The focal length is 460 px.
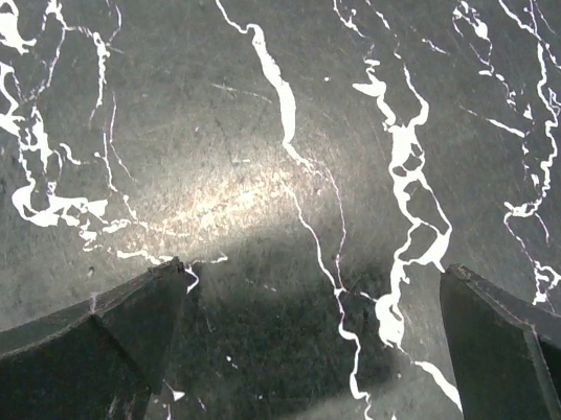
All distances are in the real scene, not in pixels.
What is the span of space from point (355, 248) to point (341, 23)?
0.092 m

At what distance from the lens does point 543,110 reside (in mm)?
190

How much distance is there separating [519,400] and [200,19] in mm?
168

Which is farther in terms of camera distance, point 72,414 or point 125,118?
point 125,118

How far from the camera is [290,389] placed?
173 millimetres

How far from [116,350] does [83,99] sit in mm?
107

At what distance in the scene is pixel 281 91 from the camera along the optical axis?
7.16 inches

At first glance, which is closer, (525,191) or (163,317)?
(163,317)

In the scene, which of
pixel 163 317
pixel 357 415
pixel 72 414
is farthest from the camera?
pixel 357 415

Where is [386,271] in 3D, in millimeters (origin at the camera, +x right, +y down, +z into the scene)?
(43, 25, 180)

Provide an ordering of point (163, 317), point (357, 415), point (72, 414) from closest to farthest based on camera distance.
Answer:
point (72, 414) → point (163, 317) → point (357, 415)

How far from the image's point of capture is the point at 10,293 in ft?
0.556

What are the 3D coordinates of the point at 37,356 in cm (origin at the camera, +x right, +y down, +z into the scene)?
(-4.0, 2.5, 8.0)

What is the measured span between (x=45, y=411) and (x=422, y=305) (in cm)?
13.9

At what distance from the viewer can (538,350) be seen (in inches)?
2.98

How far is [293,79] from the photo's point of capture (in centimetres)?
18.2

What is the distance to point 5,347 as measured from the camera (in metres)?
0.085

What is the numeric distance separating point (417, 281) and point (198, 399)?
9.6cm

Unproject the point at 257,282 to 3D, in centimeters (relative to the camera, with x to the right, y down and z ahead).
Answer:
(-0.8, 2.8, 17.6)

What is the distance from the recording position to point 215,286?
175 mm

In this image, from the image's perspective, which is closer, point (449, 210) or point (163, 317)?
point (163, 317)

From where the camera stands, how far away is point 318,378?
0.175 m

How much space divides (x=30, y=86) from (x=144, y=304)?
0.103 m
